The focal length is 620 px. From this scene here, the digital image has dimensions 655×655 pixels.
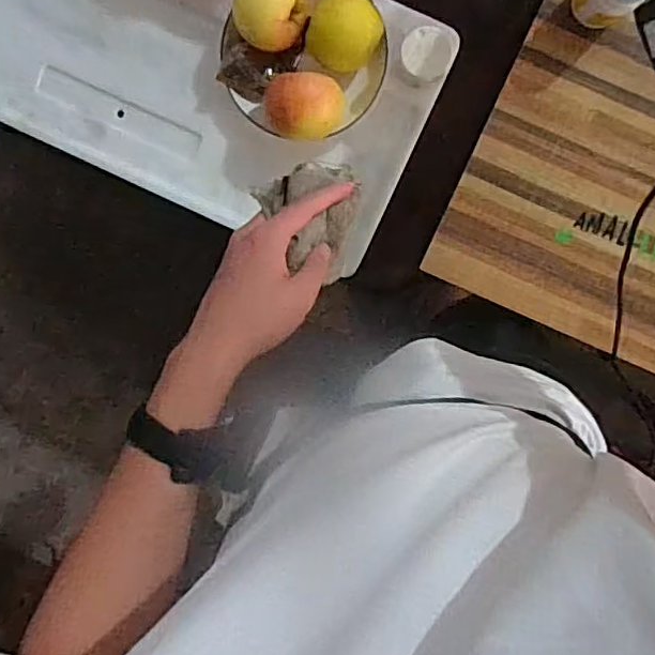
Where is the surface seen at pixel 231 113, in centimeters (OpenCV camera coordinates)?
(-10.8, -24.2, 67.1)

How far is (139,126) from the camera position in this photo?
0.68m

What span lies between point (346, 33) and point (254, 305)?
0.972ft

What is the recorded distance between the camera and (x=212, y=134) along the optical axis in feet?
2.23

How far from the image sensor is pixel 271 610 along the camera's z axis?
12.13 inches

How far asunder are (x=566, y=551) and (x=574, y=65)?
527 mm

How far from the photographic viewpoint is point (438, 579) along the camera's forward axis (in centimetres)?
33.5

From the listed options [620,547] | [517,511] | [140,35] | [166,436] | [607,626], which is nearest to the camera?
[607,626]

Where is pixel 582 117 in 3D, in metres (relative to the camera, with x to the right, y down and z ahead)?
(0.276, -0.229, 0.646)

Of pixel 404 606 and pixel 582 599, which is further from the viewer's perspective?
pixel 404 606

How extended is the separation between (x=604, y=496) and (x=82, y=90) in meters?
0.64

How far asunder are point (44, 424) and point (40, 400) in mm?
61

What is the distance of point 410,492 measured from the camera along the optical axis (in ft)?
1.30

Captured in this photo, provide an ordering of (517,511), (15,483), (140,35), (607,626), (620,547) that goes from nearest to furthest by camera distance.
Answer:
(607,626) < (620,547) < (517,511) < (140,35) < (15,483)

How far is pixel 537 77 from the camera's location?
63.8 cm

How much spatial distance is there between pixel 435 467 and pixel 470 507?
0.04 m

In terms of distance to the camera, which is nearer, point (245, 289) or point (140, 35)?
point (245, 289)

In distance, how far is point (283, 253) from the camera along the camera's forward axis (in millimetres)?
452

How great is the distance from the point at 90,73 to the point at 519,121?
48.3cm

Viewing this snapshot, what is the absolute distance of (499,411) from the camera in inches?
19.51

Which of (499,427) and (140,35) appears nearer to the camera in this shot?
(499,427)

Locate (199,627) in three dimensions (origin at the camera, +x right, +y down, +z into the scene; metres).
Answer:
(-0.058, 0.132, 0.302)

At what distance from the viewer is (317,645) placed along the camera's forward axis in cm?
29.5
